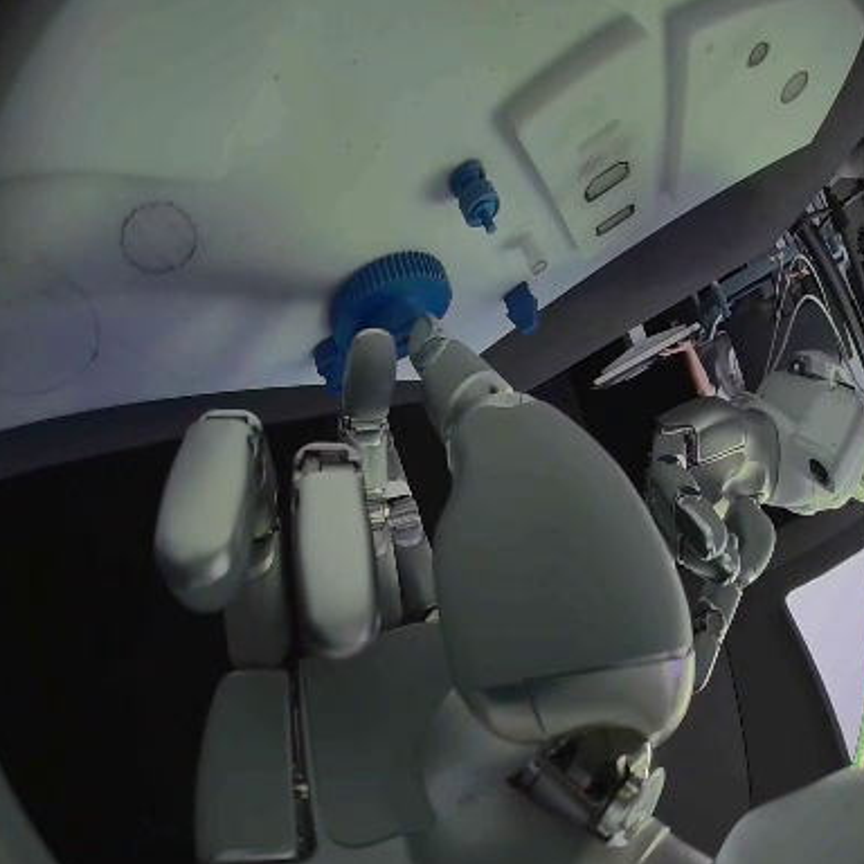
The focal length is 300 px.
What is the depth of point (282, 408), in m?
0.20
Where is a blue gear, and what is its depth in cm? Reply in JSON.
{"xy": [390, 307], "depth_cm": 12.5}
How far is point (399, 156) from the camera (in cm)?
7.6
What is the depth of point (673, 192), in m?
0.13
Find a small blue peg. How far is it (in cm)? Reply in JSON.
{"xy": [471, 183], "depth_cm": 8.9}
